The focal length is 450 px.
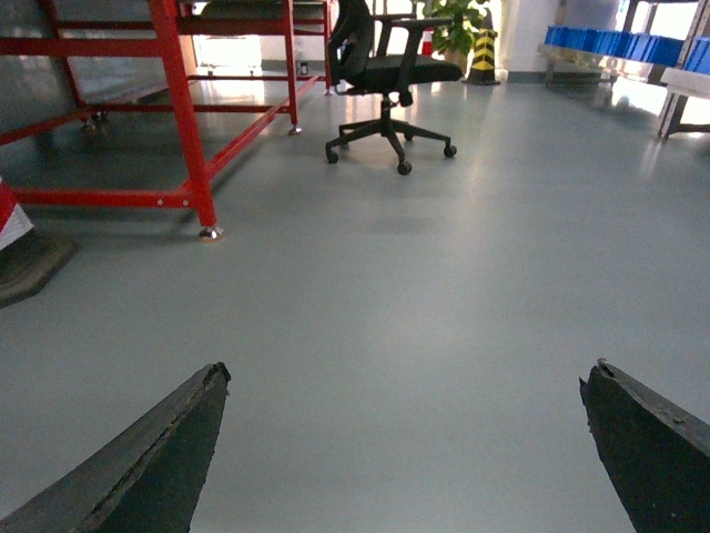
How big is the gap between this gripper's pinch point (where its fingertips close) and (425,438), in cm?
73.9

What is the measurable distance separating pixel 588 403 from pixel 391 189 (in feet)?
5.762

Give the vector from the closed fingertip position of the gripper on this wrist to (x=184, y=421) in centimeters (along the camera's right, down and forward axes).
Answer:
(-4.2, 0.4, -1.8)

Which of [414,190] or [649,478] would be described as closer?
[649,478]

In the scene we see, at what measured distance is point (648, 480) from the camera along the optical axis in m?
0.080

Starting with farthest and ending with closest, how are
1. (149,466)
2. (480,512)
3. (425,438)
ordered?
(425,438) → (480,512) → (149,466)

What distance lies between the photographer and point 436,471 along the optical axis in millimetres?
732

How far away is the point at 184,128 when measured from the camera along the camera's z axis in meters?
1.248

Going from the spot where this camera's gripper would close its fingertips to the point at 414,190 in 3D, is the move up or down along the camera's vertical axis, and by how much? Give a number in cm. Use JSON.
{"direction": "up", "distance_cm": 37.1}

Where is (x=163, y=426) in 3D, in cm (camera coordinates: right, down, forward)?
(-3.5, 2.7, 7.8)

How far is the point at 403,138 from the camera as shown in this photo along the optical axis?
98.50 inches

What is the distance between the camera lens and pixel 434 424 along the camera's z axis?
0.810 m

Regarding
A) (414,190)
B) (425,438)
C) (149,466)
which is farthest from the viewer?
(414,190)

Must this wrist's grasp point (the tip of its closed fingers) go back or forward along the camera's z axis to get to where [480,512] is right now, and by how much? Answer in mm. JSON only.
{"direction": "forward", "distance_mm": 570}

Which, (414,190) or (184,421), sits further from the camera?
(414,190)

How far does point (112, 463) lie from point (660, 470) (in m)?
0.092

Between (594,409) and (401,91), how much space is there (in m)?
1.989

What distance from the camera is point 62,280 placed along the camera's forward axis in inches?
48.43

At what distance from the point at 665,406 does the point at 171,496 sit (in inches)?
3.60

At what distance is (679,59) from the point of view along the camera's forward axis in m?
2.283

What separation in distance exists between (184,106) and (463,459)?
1.117 metres

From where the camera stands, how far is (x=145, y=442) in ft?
0.245

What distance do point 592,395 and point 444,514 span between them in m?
0.668

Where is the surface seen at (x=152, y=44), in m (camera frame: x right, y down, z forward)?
(-0.538, -0.594, 1.135)

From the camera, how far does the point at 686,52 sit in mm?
2237

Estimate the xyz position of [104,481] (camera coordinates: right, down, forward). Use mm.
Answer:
(-39, 31, 67)
